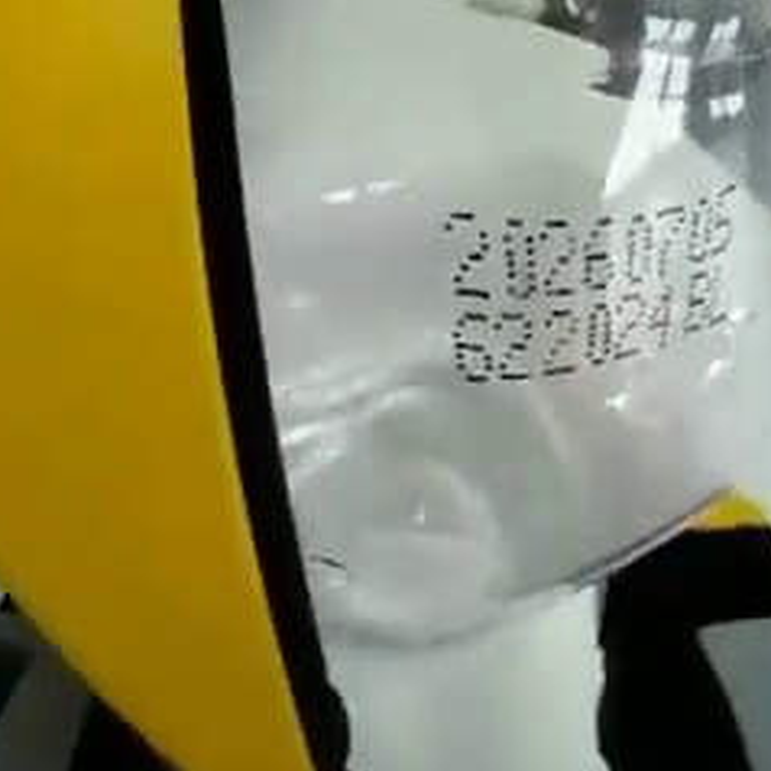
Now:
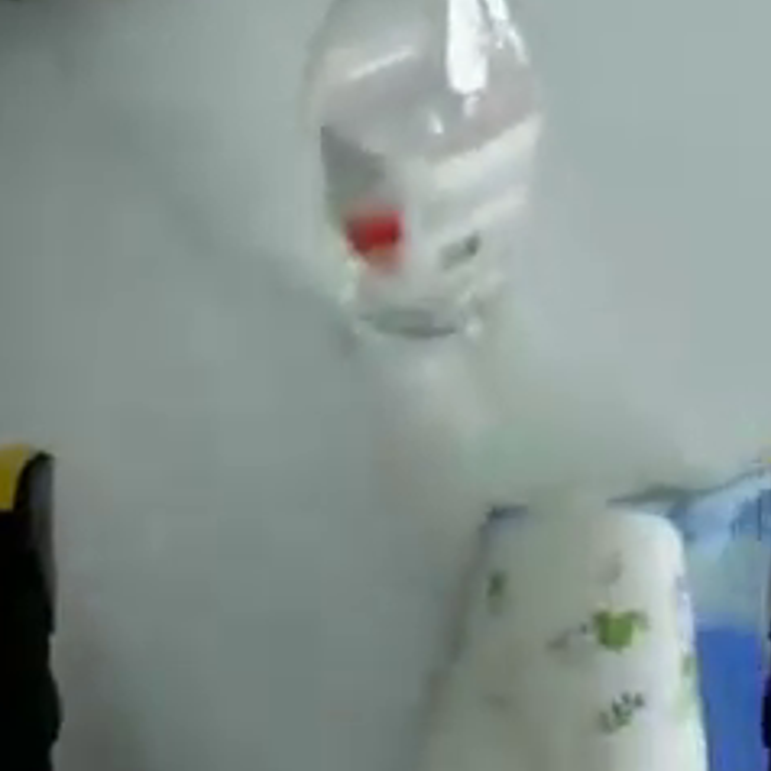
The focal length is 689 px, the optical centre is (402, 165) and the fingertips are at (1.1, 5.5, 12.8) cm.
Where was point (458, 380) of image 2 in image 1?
[421, 724]
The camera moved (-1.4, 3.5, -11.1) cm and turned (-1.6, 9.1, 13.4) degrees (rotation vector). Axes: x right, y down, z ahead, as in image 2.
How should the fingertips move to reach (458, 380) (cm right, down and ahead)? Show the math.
Same point in image 1: (421, 724)
Lens distortion: too large to triangulate
Estimated depth ≈ 23.8 cm
Right of the camera ≈ 2.0 cm
Down from the camera ≈ 7.7 cm
Offset = (right, down, depth) - fingertips = (2.0, 7.7, 23.8) - (1.1, 5.5, 12.8) = (0.9, 2.2, 11.0) cm
Between the fingers? no
